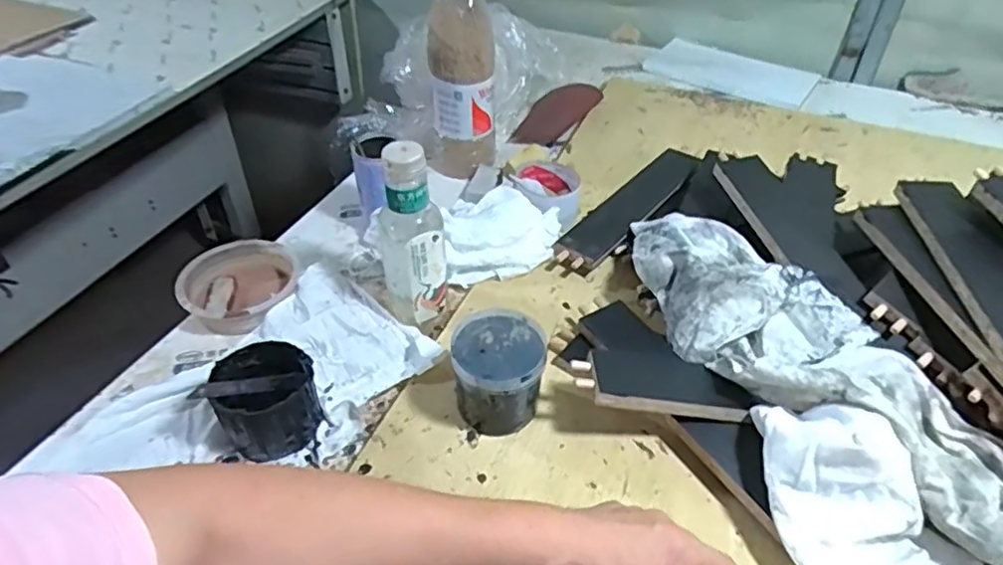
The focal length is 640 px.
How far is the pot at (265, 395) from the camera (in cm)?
57.1
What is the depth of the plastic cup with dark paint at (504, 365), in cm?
57.6
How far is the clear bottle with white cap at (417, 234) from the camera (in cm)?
65.1
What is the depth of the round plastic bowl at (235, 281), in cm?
71.1
